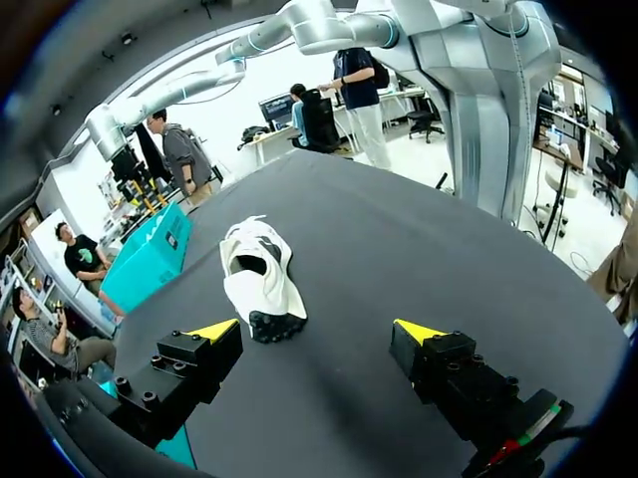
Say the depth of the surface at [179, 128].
133.7 centimeters
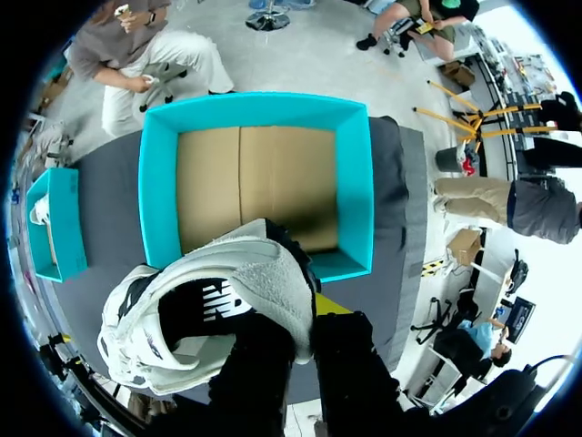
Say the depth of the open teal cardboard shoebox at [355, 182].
33.9 centimeters
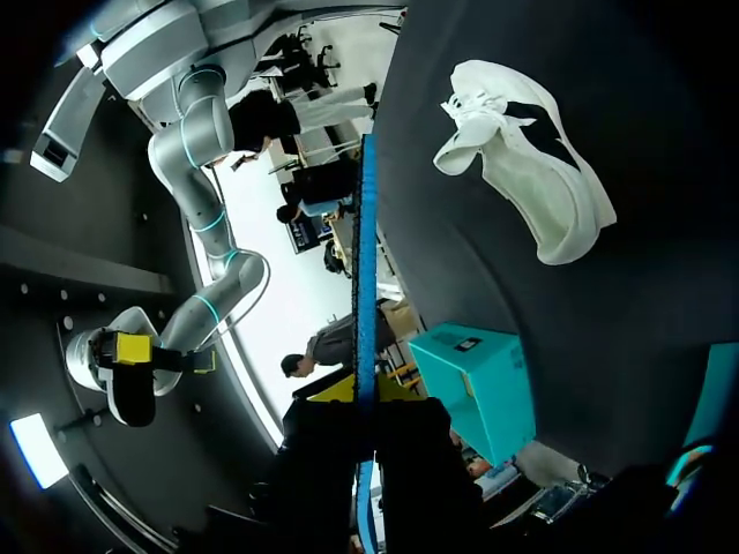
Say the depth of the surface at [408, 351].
329.7 centimeters
